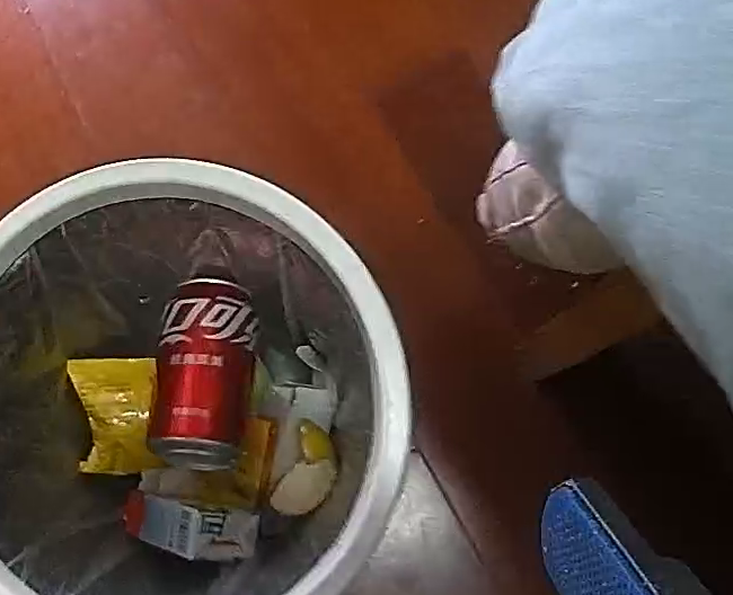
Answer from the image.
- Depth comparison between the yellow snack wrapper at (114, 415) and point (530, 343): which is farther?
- Point (530, 343).
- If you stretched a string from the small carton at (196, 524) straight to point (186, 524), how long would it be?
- Approx. 0.8 cm.
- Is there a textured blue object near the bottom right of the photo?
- Yes, a textured blue object is visible near the bottom right.
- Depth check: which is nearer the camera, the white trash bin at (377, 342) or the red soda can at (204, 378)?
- The white trash bin.
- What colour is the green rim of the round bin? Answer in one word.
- White
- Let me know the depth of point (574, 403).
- Approx. 56.7 cm.
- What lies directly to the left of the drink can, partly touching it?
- A yellow wrapper lies just to the left of the can.
